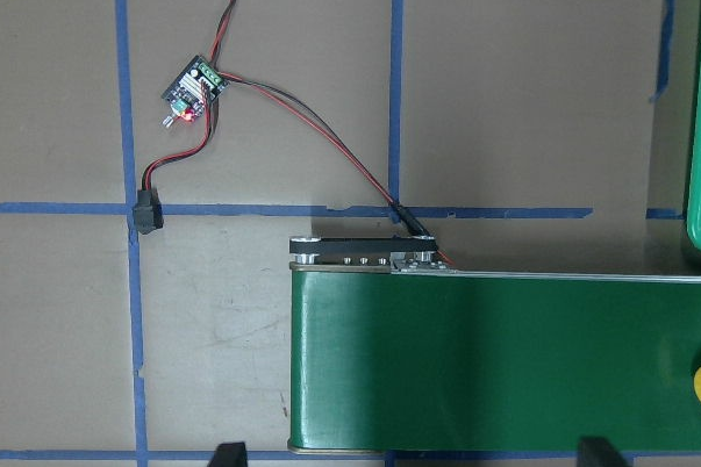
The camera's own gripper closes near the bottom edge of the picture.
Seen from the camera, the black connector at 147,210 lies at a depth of 47.4 cm.
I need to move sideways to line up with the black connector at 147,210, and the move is 20.7 cm to the left.
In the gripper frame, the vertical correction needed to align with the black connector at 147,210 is 6.4 cm up.
